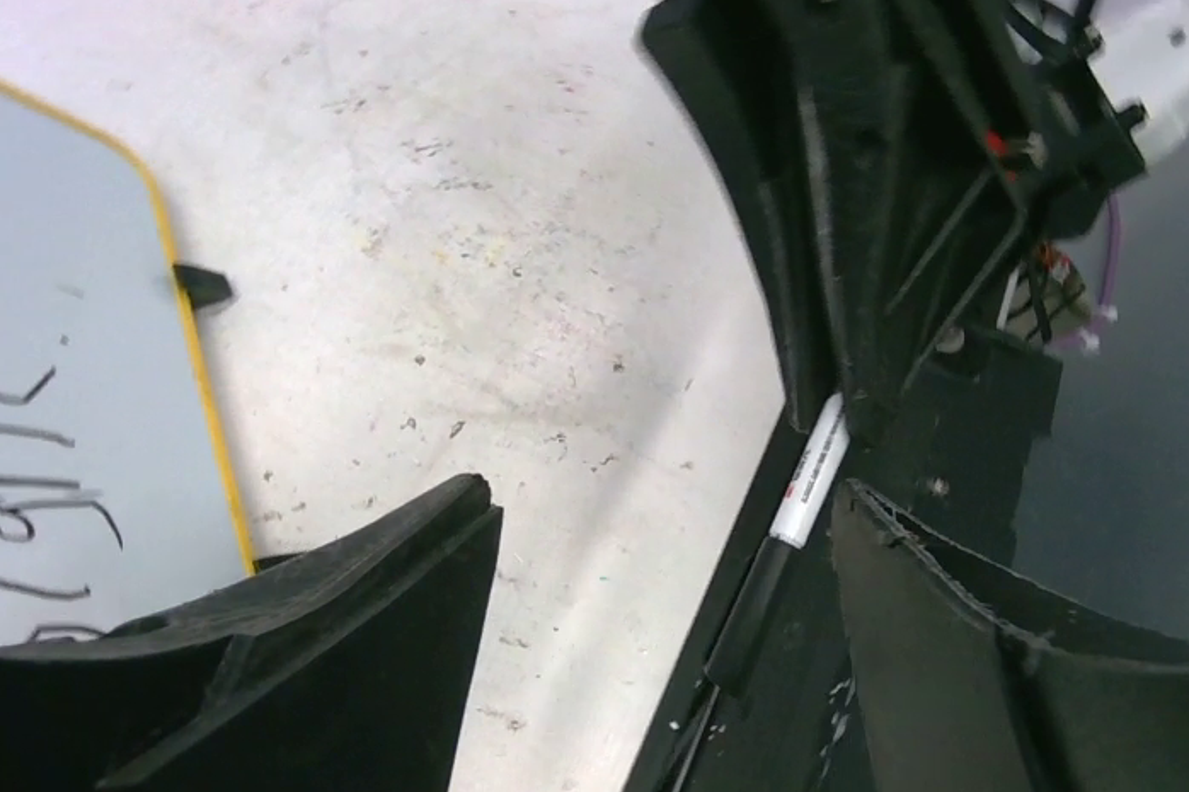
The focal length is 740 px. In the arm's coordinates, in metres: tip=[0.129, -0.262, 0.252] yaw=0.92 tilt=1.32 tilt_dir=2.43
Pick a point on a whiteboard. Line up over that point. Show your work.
Whiteboard: at (103, 510)
Spot straight below the gripper: (562, 638)
Offset right in the picture ≈ -0.179 m
Offset up in the picture ≈ 0.029 m
Picture right, in the arm's axes = (cos(yaw), sin(yaw)) = (cos(0.92), sin(0.92)) = (0.606, 0.796)
Picture up, in the arm's axes = (-sin(yaw), cos(yaw)) = (-0.796, 0.606)
Move = offset right × picture right + offset up × picture up = -0.179 × (0.606, 0.796) + 0.029 × (-0.796, 0.606) = (-0.132, -0.125) m
Goal = tip + move = (0.129, -0.262) + (-0.132, -0.125) = (-0.003, -0.387) m
Distance to move = √((-0.132)² + (-0.125)²) = 0.182 m
Already lined up (within 0.02 m)? 0.182 ≥ 0.02, so no
